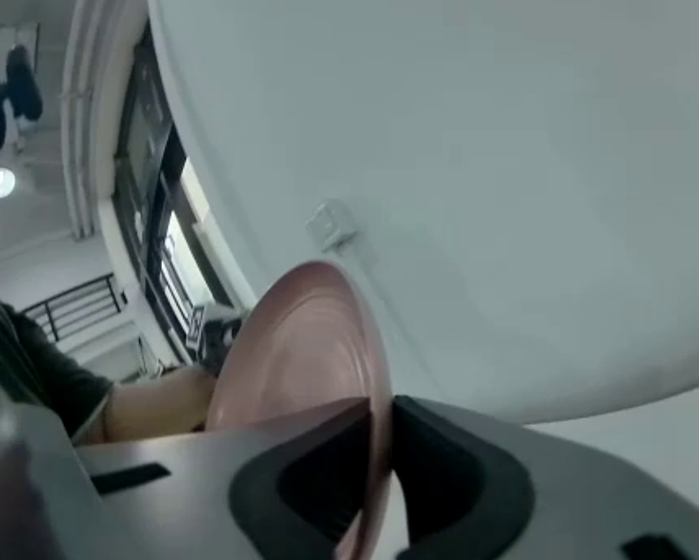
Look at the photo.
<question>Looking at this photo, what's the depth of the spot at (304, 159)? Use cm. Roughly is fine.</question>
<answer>51 cm.</answer>
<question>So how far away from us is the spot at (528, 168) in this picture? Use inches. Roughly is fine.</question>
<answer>11 in.</answer>
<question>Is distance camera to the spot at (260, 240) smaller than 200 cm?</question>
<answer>Yes.</answer>
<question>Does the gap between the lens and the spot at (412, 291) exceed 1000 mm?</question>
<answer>No.</answer>
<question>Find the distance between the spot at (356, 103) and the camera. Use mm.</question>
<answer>396 mm.</answer>
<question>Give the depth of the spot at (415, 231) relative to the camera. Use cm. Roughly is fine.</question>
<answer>42 cm.</answer>
